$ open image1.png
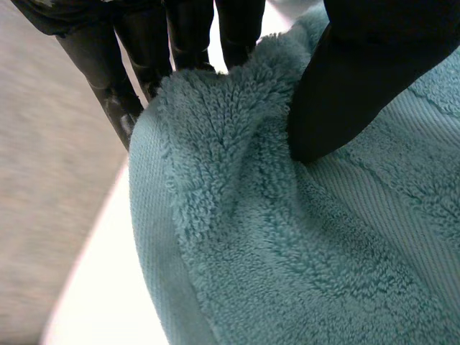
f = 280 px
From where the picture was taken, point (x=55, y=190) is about 21.4 inches away.
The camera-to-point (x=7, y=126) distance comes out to 19.2 inches.
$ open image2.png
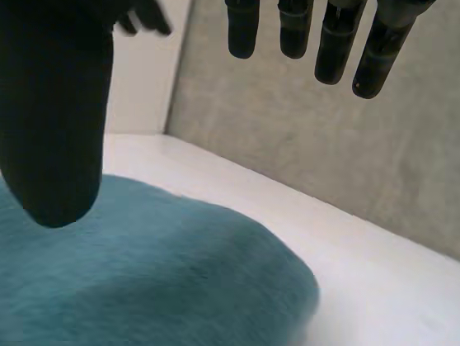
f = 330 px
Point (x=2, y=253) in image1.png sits 20.1 inches from the camera.
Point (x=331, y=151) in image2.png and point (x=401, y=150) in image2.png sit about 4.9 inches from each other.
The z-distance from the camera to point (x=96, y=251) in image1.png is 20.7 inches.
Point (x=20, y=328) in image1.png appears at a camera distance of 21.4 inches.
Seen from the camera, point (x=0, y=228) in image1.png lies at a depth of 19.8 inches.
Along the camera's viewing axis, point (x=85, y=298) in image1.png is 18.6 inches out.
